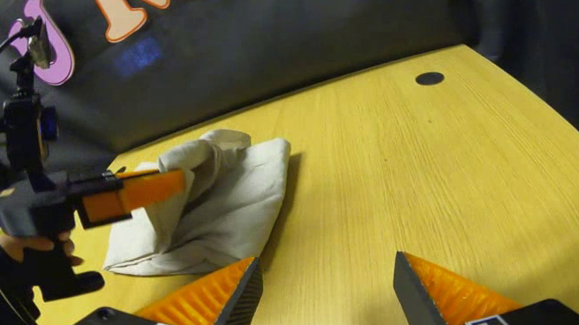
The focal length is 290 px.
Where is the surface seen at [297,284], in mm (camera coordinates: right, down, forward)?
(5, 143, 268)

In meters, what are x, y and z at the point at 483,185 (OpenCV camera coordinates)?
(0.206, 0.032, 0.251)

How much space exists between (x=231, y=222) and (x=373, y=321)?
210 mm

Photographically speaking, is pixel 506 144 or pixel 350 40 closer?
pixel 506 144

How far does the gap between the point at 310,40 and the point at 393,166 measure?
38.1 cm

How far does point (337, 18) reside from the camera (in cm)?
51.0

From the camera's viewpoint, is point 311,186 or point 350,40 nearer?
point 311,186

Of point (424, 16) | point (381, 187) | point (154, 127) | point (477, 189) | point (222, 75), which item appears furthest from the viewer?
point (154, 127)

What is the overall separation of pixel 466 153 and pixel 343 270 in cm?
21.3

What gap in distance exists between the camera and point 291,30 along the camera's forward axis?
21.15 inches

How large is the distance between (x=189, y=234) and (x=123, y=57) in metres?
0.548

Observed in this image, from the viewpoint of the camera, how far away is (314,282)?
0.261 metres

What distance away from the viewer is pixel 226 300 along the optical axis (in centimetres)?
10.9

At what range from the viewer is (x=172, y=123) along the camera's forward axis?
0.752 metres

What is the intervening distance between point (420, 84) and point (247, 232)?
405 mm

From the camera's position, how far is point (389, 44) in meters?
0.544

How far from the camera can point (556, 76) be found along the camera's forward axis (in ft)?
1.533

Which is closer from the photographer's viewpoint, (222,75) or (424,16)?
(424,16)

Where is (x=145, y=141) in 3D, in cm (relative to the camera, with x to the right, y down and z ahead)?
(-47.4, -7.0, 83.4)

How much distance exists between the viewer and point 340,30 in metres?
0.529

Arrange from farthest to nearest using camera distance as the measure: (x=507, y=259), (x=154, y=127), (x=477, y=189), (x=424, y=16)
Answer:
(x=154, y=127), (x=424, y=16), (x=477, y=189), (x=507, y=259)

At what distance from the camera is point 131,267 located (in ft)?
1.249

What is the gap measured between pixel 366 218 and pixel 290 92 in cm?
45.7
